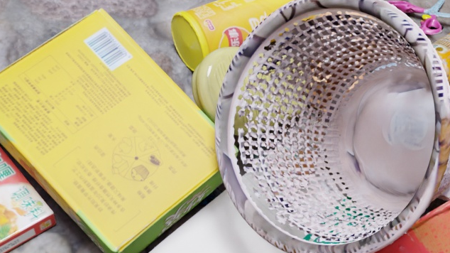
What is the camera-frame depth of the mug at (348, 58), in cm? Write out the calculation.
Opposite edges: (326, 9), (326, 121)
Real size across the line of sight ≈ 13.5 cm
Size in the image = 121 - 9 = 112 px
Focal length ≈ 650 px
Depth = focal length · real size / size in the image = 650 · 13.5 / 112 = 78.3 cm
